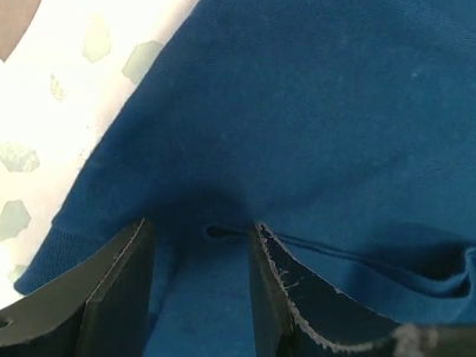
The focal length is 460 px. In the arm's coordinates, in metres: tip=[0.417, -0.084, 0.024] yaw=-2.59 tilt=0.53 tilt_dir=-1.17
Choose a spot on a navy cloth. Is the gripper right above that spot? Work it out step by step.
Navy cloth: at (373, 90)
Spot straight below the gripper: (198, 219)
Error right in the image ≈ 0.056 m
Error up in the image ≈ 0.043 m
Image right, in the arm's axes = (cos(yaw), sin(yaw)) = (cos(-2.59), sin(-2.59)) = (-0.852, -0.524)
Image up, in the arm's axes = (-sin(yaw), cos(yaw)) = (0.524, -0.852)
Move = error right * image right + error up * image up = 0.056 * (-0.852, -0.524) + 0.043 * (0.524, -0.852) = (-0.025, -0.066) m
Target = tip + move = (0.417, -0.084) + (-0.025, -0.066) = (0.392, -0.150) m
Length of the move = sqrt((-0.025)^2 + (-0.066)^2) = 0.071 m
Lined up (within 0.02 m)? 0.071 >= 0.02, so no
